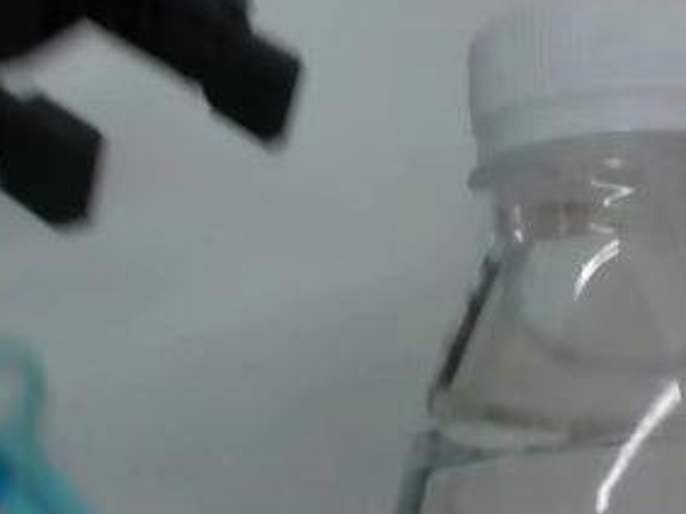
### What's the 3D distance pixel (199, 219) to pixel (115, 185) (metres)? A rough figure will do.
0.04

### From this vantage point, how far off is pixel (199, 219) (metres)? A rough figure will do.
0.49

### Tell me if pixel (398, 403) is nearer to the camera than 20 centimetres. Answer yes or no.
no

